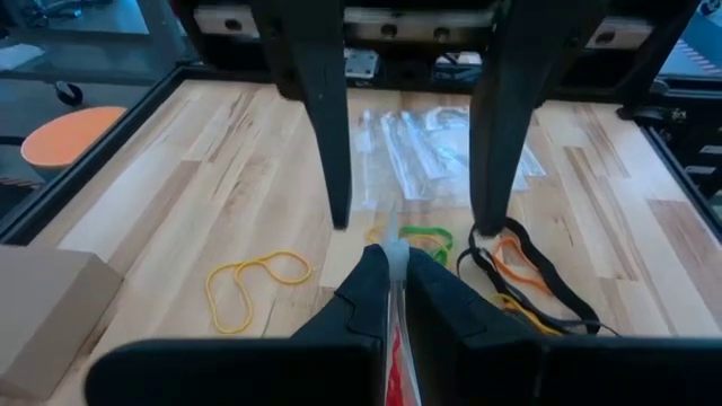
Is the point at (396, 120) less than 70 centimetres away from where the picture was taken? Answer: yes
